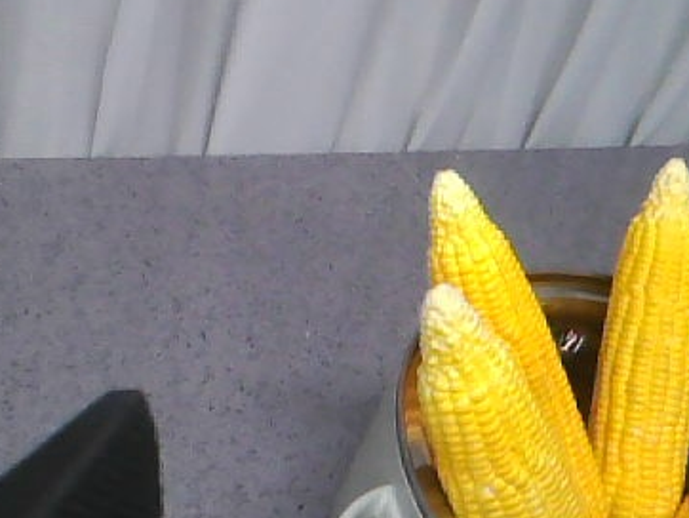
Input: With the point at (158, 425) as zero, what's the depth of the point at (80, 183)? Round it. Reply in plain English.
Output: Looks like 15 centimeters.
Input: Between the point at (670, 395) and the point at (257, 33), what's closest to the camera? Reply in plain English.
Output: The point at (670, 395) is in front.
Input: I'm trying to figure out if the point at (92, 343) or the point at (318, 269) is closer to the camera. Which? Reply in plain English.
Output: The closer one is the point at (92, 343).
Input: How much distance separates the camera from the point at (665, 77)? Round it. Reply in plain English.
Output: I'd estimate 90 centimeters.
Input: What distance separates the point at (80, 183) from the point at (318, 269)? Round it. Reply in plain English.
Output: It comes to 17 centimeters.
